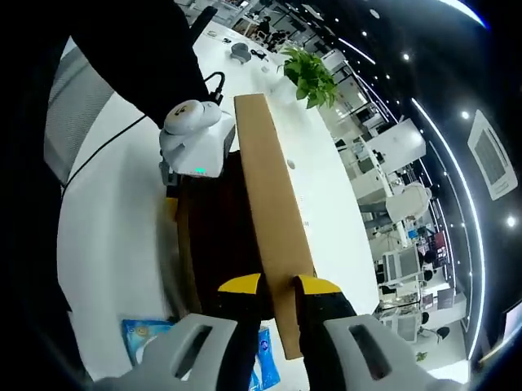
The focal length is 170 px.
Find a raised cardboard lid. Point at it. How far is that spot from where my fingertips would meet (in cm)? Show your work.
Where the fingertips would meet: pixel (288, 269), depth: about 12.8 cm
Raised cardboard lid: pixel (273, 220), depth: about 12.3 cm
Ahead = object depth - fingertip depth = 12.3 - 12.8 = -0.5 cm
Right of the fingertips: about -1.1 cm
Down from the fingertips: about -4.0 cm
Distance = sqrt(ahead^2 + right^2 + down^2) = sqrt((-0.5)^2 + (-1.1)^2 + (-4.0)^2) = 4.2 cm
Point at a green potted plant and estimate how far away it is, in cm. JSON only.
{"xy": [309, 75], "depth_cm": 61.6}
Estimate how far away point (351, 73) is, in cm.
483.0
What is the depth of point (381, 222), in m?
2.33
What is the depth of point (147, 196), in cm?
23.5
